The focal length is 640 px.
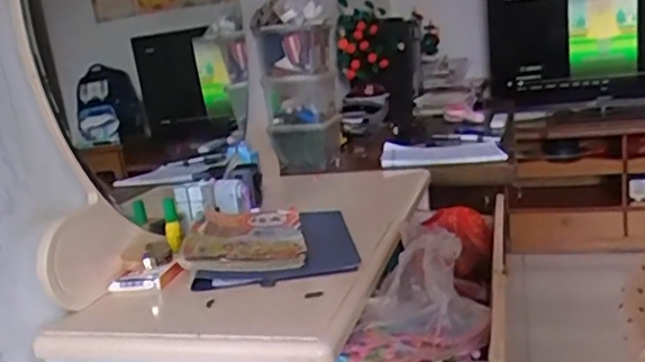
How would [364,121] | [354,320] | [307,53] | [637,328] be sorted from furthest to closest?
[364,121], [307,53], [354,320], [637,328]

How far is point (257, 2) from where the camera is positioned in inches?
61.78

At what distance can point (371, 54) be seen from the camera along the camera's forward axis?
237.2 centimetres

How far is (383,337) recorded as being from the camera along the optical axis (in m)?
0.79

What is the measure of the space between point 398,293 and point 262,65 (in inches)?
35.97

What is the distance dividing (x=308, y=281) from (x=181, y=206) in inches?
15.80

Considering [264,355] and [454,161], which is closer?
[264,355]

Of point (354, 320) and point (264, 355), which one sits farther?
point (354, 320)

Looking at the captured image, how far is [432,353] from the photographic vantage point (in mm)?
797

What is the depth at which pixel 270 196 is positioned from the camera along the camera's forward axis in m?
1.64

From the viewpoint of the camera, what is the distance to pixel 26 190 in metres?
0.87

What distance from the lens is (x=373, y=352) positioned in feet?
2.56

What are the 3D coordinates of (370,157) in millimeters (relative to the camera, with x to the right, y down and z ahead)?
(163, -79, 2186)

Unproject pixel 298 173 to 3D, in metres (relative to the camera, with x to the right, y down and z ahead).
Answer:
(-0.064, -0.019, 1.703)

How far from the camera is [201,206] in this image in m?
1.20

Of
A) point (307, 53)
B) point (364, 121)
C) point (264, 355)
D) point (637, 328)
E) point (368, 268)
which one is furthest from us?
point (364, 121)

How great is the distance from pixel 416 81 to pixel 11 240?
2.05 meters

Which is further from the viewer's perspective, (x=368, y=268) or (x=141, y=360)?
(x=368, y=268)

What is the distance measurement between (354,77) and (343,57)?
0.09 meters

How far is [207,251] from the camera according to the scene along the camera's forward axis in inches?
37.83

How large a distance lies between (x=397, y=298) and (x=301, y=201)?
2.101ft

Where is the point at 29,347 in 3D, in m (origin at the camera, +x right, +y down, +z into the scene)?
(-0.387, 0.221, 0.844)

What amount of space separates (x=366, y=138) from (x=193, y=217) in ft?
3.62
